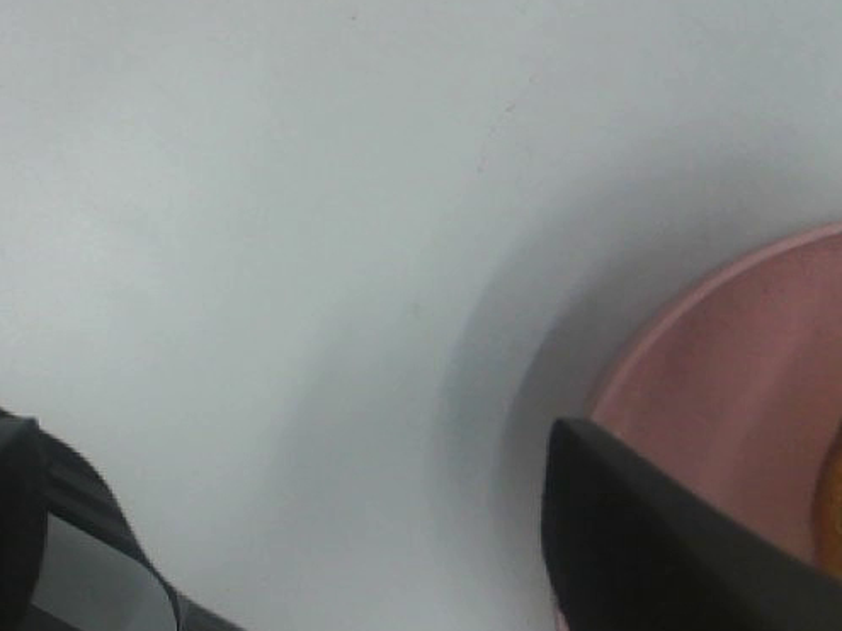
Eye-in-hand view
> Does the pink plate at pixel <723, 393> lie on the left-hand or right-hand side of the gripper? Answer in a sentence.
Horizontally, the pink plate at pixel <723, 393> is offset from the gripper to the right.
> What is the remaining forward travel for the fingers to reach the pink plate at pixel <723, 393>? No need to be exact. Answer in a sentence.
The approach-axis offset between the TCP and the pink plate at pixel <723, 393> is 13 centimeters.
